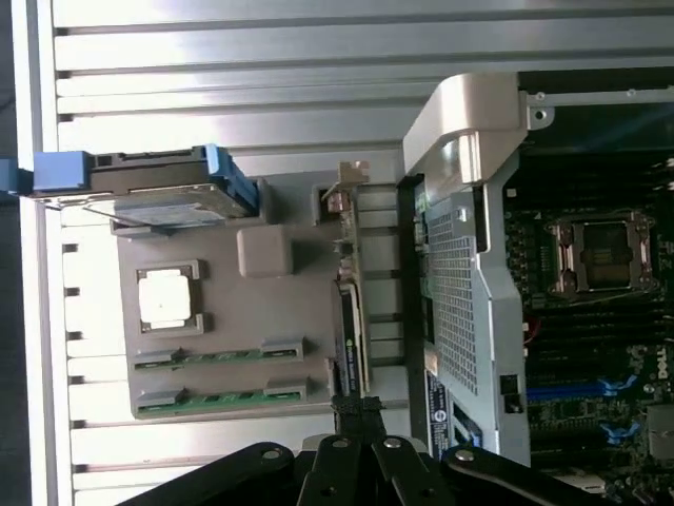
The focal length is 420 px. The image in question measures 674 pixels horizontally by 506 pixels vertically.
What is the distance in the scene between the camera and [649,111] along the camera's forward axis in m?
0.239

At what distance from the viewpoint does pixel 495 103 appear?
0.216 metres

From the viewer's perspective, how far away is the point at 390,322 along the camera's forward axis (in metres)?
0.382

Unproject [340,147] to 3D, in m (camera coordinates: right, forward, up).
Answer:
(0.004, 0.384, 0.103)

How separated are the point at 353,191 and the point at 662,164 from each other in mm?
284

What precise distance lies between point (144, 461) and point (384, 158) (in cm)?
35.3

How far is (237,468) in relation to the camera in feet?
0.301

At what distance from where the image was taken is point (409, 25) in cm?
39.1

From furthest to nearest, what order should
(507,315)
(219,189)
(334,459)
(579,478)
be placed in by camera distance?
(579,478) > (219,189) > (507,315) > (334,459)

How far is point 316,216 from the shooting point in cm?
33.7

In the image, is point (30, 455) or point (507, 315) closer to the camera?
point (507, 315)

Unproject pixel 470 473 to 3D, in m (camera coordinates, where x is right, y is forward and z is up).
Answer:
(0.030, 0.093, -0.049)

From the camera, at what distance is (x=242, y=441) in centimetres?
37.4

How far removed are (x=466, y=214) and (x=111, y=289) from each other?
1.039 feet

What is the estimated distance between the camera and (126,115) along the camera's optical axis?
0.380 m

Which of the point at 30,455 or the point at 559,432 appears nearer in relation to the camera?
the point at 559,432

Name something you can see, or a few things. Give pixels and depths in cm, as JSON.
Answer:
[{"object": "case wall", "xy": [463, 212], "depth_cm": 23.0}, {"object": "ram", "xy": [216, 355], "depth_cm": 36.1}]

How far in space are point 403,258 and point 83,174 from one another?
0.824ft
